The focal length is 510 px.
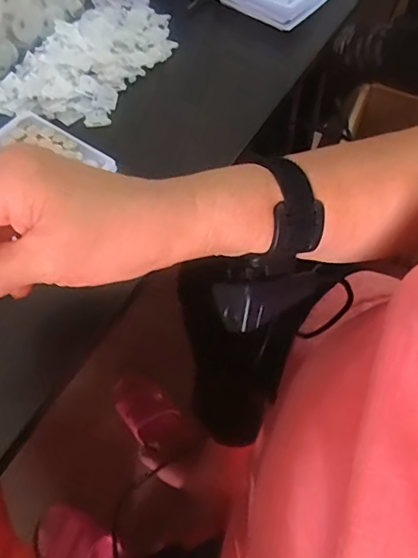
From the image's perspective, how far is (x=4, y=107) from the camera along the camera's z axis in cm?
43.0

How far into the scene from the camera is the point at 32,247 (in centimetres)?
23.0

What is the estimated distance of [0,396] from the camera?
0.354 metres

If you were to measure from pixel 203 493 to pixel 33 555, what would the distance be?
311mm

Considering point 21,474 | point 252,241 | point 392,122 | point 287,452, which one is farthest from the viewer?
point 21,474

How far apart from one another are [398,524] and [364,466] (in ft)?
0.108

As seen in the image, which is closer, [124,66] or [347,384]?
[347,384]

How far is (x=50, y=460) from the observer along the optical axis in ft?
3.260

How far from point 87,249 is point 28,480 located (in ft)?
2.833

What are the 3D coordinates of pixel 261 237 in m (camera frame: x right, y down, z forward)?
(0.030, -0.024, 0.285)

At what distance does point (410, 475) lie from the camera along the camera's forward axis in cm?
22.0

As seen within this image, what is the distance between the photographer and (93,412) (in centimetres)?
105.8

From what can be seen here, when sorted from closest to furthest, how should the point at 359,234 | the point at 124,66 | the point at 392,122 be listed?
the point at 359,234 < the point at 124,66 < the point at 392,122

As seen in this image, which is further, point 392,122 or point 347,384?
point 392,122

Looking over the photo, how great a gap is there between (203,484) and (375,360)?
0.672 metres

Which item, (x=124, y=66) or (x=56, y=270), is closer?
(x=56, y=270)

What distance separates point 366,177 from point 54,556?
87.7 centimetres

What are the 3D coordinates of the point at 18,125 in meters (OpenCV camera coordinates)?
(-0.154, -0.125, 0.412)

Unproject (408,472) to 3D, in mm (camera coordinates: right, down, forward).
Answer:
(86, 82, 221)

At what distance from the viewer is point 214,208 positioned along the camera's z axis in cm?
25.7

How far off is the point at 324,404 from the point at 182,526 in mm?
619

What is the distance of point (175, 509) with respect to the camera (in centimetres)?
89.9

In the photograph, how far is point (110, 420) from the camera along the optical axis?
1.063 metres
